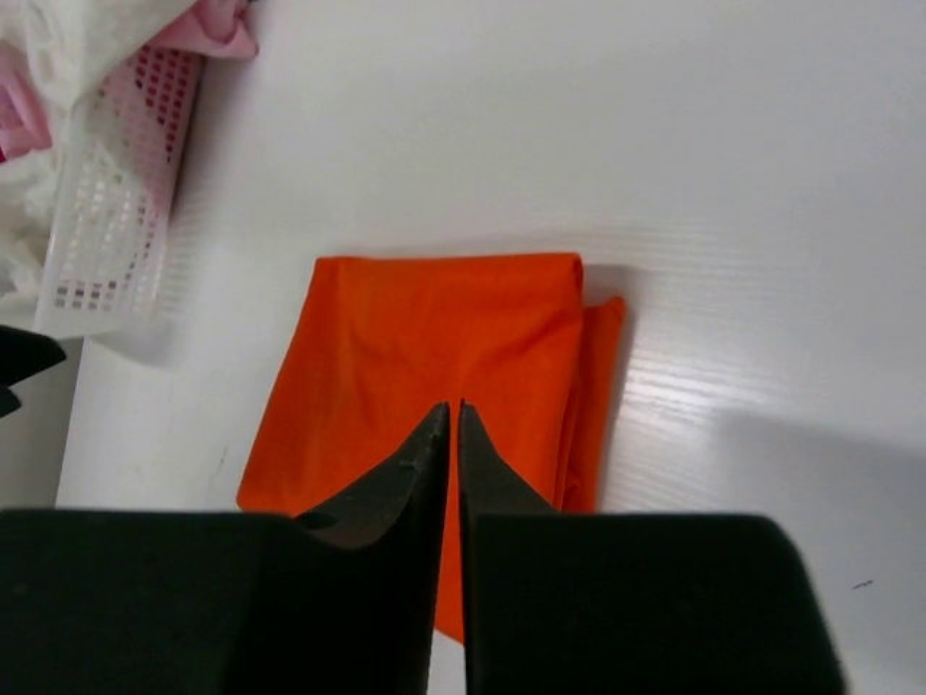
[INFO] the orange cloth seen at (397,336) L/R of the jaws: left
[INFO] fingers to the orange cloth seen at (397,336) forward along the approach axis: 0.140 meters
